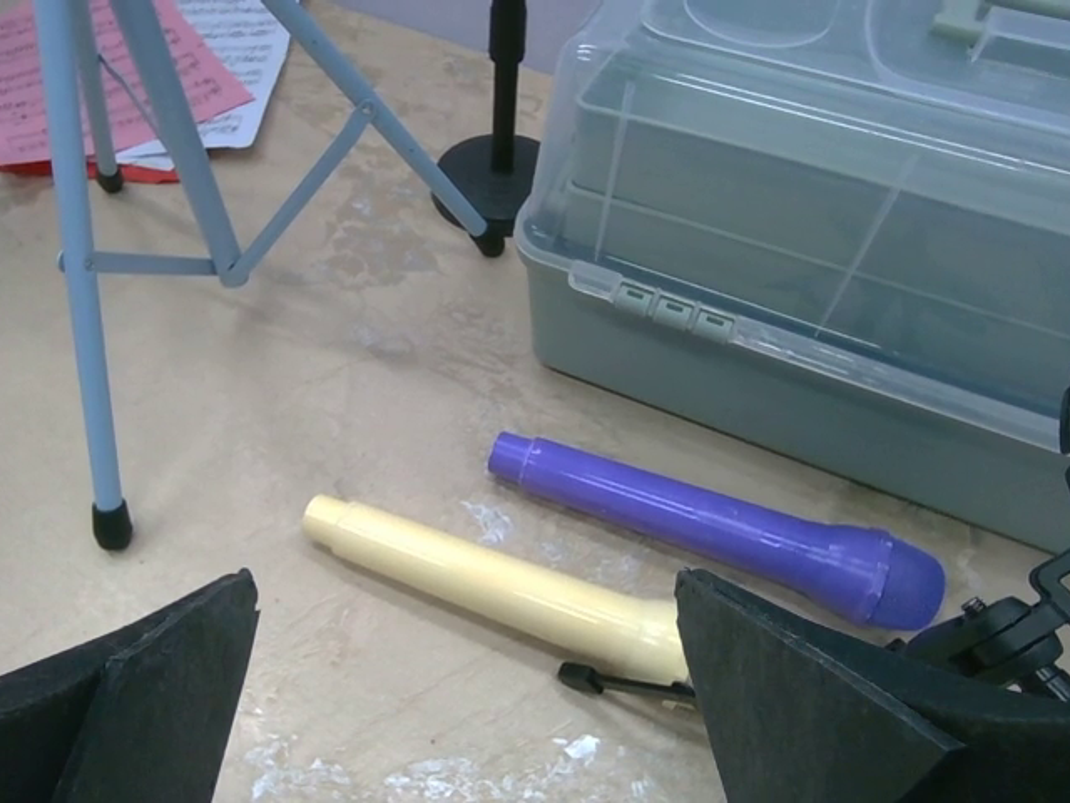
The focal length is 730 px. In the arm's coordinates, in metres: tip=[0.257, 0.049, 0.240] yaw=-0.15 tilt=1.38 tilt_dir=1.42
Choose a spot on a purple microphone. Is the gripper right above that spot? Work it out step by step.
Purple microphone: at (845, 564)
Where the gripper would land: (472, 792)
Offset right in the image ≈ 0.181 m
Offset up in the image ≈ 0.089 m
Image right, in the arm's axes = (cos(yaw), sin(yaw)) = (cos(-0.15), sin(-0.15)) = (0.989, -0.149)
Image up, in the arm's axes = (-sin(yaw), cos(yaw)) = (0.149, 0.989)
Move = offset right × image right + offset up × image up = 0.181 × (0.989, -0.149) + 0.089 × (0.149, 0.989) = (0.192, 0.061) m
New position = tip + move = (0.257, 0.049) + (0.192, 0.061) = (0.449, 0.110) m
Length of the move = √(0.192² + 0.061²) = 0.201 m
Lined up (within 0.02 m)? 0.201 ≥ 0.02, so no
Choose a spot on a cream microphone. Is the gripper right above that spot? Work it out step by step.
Cream microphone: at (607, 626)
Where the gripper would land: (472, 792)
Offset right in the image ≈ 0.063 m
Offset up in the image ≈ 0.062 m
Image right, in the arm's axes = (cos(yaw), sin(yaw)) = (cos(-0.15), sin(-0.15)) = (0.989, -0.149)
Image up, in the arm's axes = (-sin(yaw), cos(yaw)) = (0.149, 0.989)
Move = offset right × image right + offset up × image up = 0.063 × (0.989, -0.149) + 0.062 × (0.149, 0.989) = (0.072, 0.052) m
New position = tip + move = (0.257, 0.049) + (0.072, 0.052) = (0.329, 0.101) m
Length of the move = √(0.072² + 0.052²) = 0.089 m
Lined up (within 0.02 m)? 0.089 ≥ 0.02, so no
